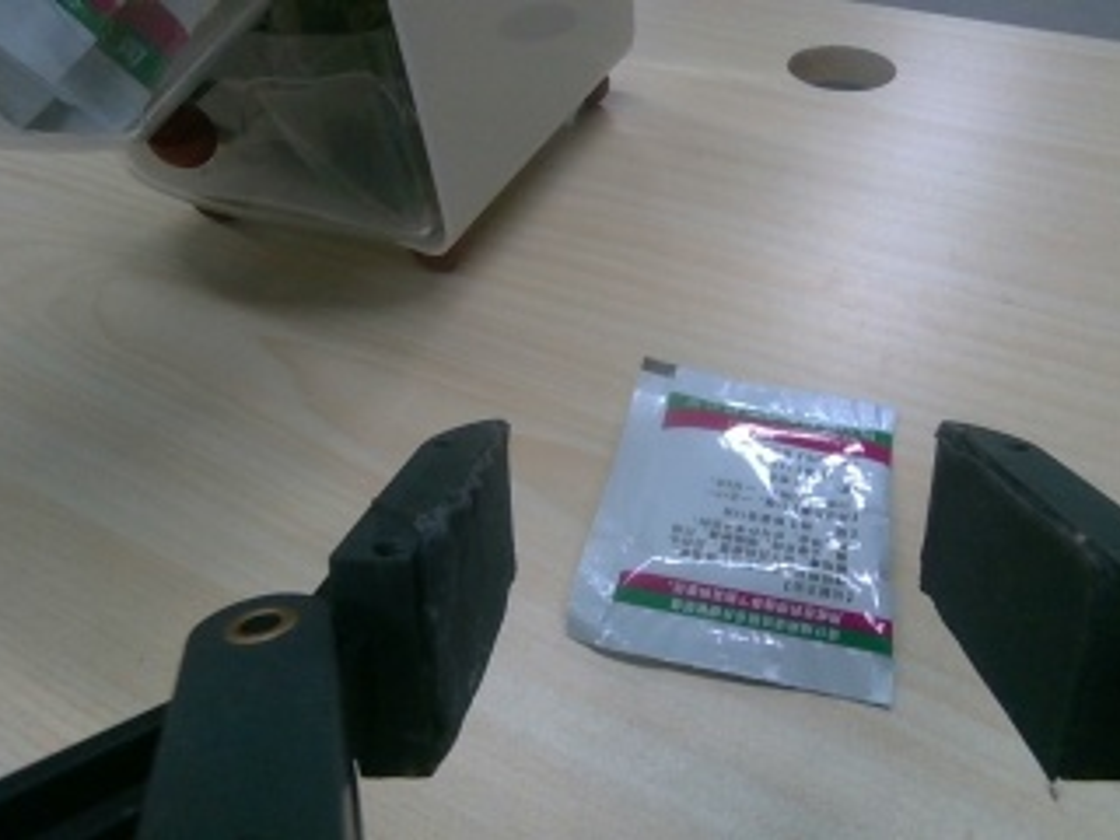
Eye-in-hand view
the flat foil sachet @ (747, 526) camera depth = 6.8 inches.
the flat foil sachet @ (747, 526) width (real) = 2.6 inches.
